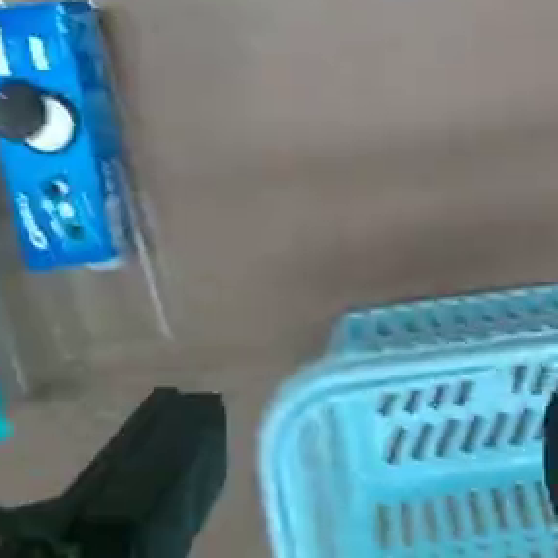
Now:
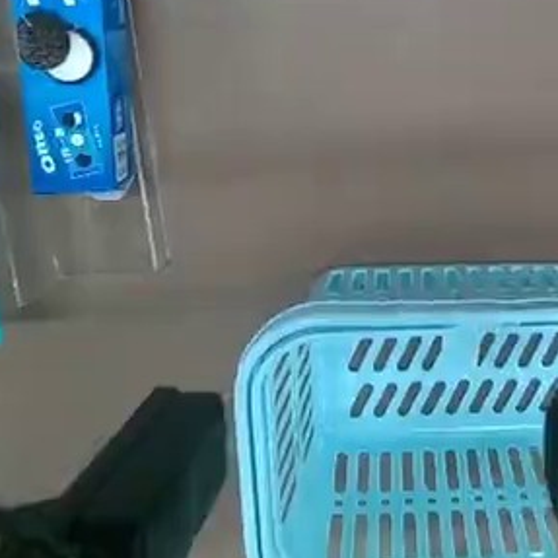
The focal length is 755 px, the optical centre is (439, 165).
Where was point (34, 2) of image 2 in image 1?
[4, 72]
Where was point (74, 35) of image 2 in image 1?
[51, 102]
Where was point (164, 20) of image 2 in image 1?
[145, 73]
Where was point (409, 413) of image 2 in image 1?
[448, 452]
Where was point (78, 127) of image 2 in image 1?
[66, 197]
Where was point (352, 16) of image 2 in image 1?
[342, 46]
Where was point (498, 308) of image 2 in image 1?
[529, 343]
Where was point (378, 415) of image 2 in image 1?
[416, 458]
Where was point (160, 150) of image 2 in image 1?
[156, 209]
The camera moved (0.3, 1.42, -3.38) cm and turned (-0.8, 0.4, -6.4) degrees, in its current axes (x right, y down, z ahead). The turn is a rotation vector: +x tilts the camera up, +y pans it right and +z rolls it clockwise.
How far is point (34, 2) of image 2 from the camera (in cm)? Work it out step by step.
Match in image 1: (4, 72)
Lens distortion: small
Without the rotation = (4, 72) rotated by (0.8, -0.4, 6.4) degrees = (10, 12)
Parallax in x = 10 - 34 = -24 px
Pixels from centre = 10 - 439 = -429 px
Depth = (focal length * move right - pixels from centre * move ahead) / parallax = (755 * 0.3 - (-429) * (-3.38)) / (-24) = (226.5 - 1450.02) / (-24) = -1223.52 / (-24) = 51.0 cm
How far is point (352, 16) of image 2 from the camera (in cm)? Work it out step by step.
Match in image 1: (342, 46)
Lens distortion: small
Without the rotation = (342, 46) rotated by (0.8, -0.4, 6.4) degrees = (351, 25)
Parallax in y = 25 - 16 = 9 px, too small to triangulate
Depth ~ 60.8 cm
